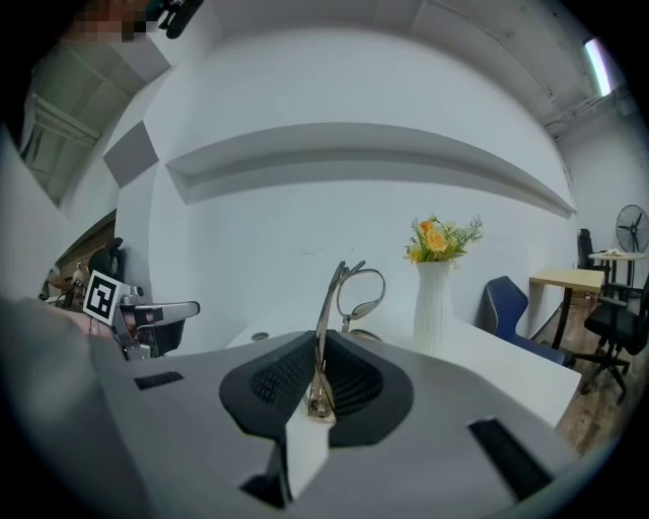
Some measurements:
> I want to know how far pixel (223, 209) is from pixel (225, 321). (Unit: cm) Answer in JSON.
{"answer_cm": 49.8}
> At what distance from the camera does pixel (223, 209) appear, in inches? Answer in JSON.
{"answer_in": 23.2}
